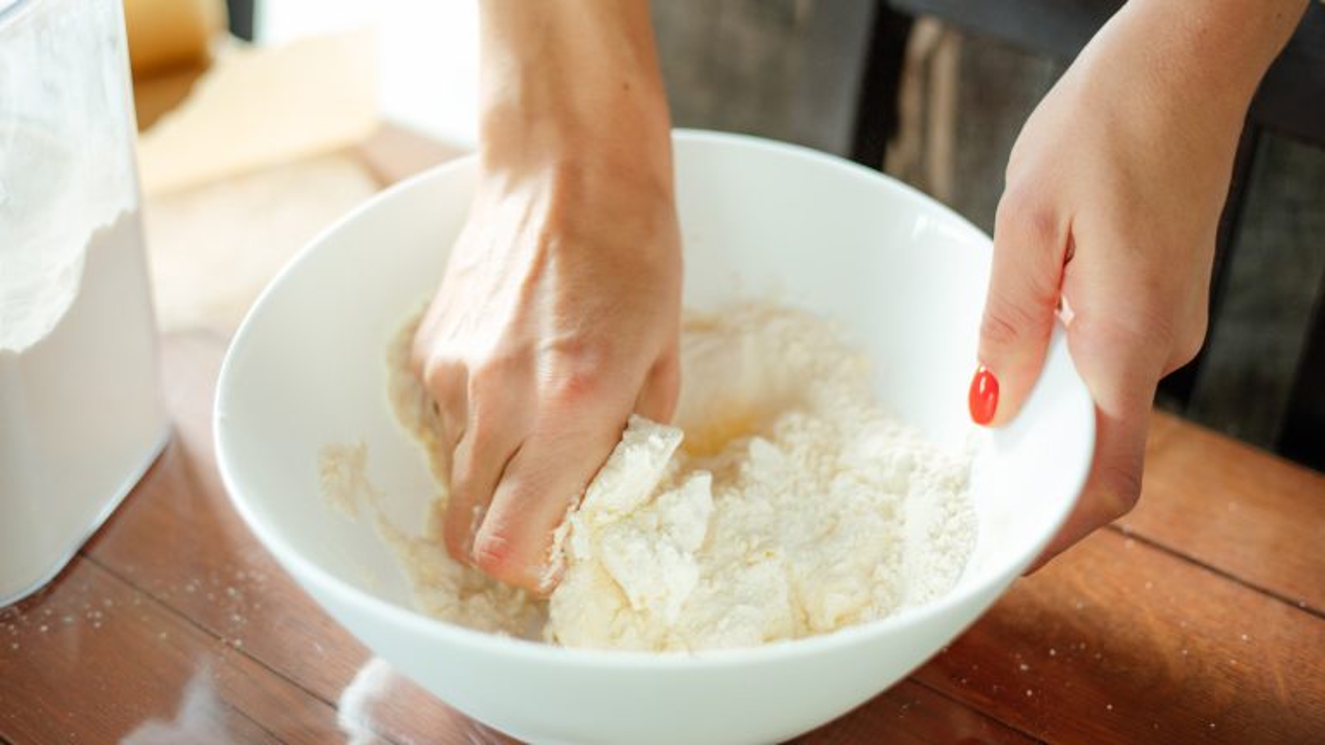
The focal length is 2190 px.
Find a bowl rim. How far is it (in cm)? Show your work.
Location: (599, 654)
Edges: (219, 461), (1068, 509)
Span in pixels = sqrt((1068 - 219)^2 + (509 - 461)^2) = 850 px
Physical span: about 27.0 cm
Distance from the camera = focal length * physical span / span in pixels = 2190 * 27.0 / 850 = 69.6 cm
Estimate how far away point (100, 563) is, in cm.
88.4
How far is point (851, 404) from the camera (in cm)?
91.6
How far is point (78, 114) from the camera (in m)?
0.834
